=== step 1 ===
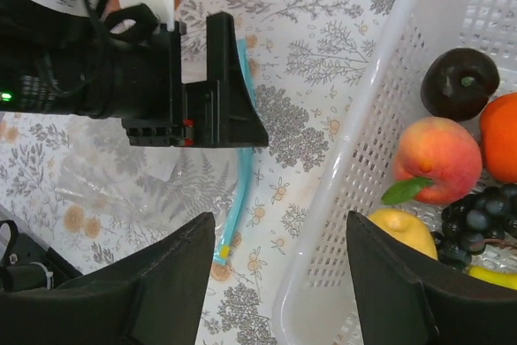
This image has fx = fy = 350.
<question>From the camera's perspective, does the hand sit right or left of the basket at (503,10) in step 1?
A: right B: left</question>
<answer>B</answer>
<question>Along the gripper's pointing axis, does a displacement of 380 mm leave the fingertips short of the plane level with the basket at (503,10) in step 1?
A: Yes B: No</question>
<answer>B</answer>
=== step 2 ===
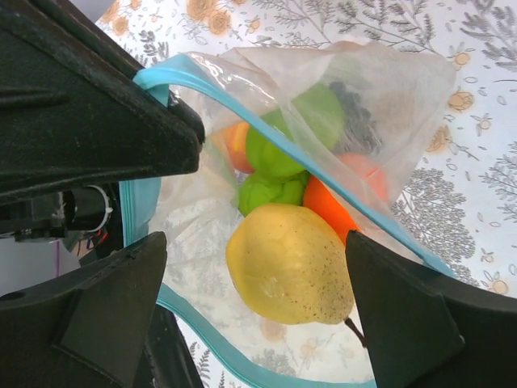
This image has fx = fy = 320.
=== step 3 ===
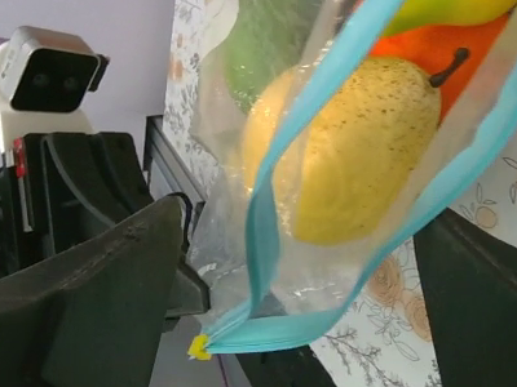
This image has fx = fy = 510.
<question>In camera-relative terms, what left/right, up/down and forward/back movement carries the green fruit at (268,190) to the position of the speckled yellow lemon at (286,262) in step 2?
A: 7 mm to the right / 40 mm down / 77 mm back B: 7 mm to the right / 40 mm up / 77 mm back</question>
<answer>A</answer>
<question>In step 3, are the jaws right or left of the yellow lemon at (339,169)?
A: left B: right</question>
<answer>A</answer>
